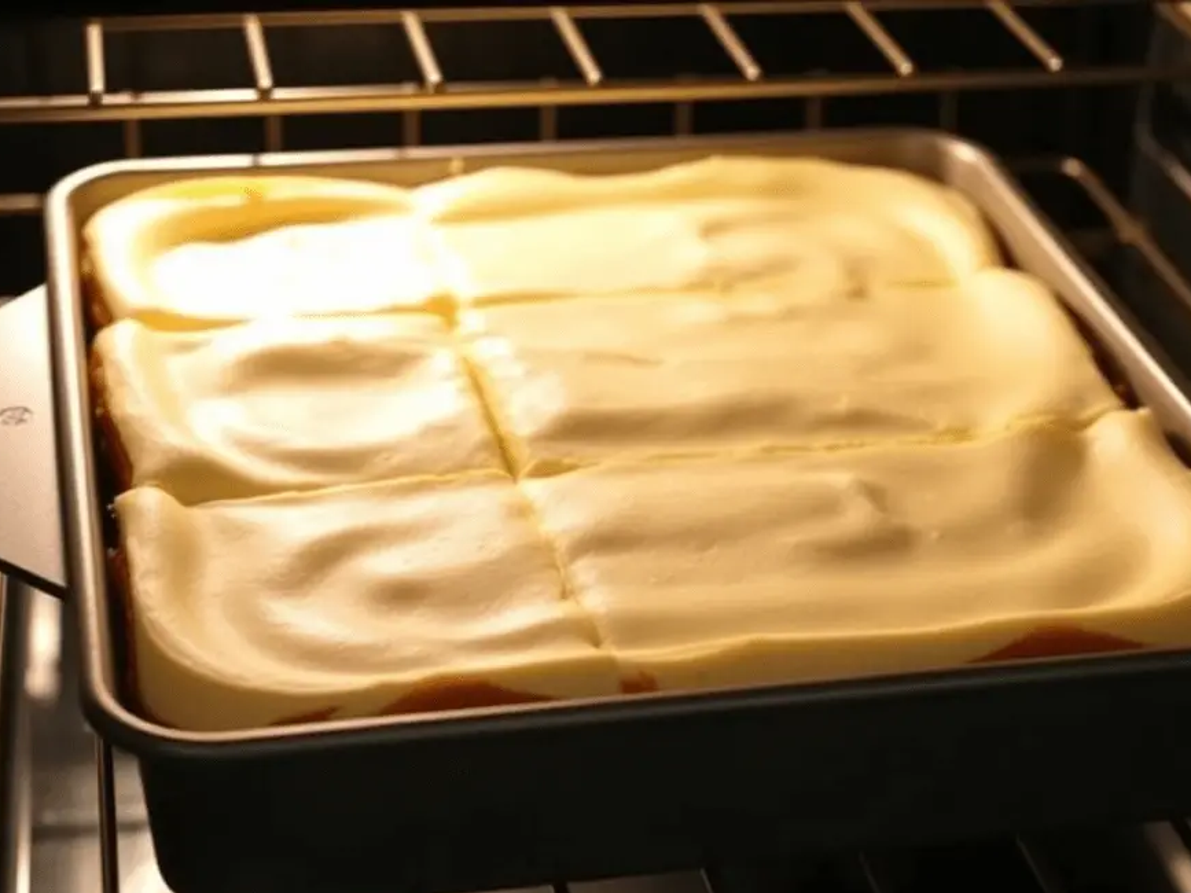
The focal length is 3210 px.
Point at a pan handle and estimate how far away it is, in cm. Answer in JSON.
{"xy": [13, 445], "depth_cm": 80.4}
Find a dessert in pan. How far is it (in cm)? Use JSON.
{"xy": [616, 445], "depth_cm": 83.2}
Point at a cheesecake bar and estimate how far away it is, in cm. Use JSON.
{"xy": [900, 558], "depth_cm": 78.8}
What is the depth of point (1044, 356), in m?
0.873
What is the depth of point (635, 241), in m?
0.932
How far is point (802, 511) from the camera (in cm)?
80.2
